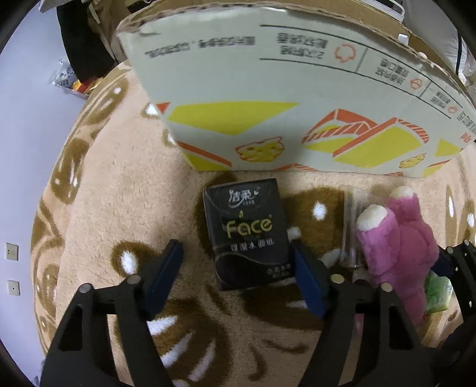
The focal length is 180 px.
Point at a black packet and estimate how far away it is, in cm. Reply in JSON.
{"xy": [245, 215], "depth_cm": 10.3}
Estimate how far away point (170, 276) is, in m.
0.090
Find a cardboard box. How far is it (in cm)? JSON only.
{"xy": [250, 86], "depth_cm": 6.0}
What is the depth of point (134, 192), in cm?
13.7
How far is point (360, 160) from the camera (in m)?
0.104
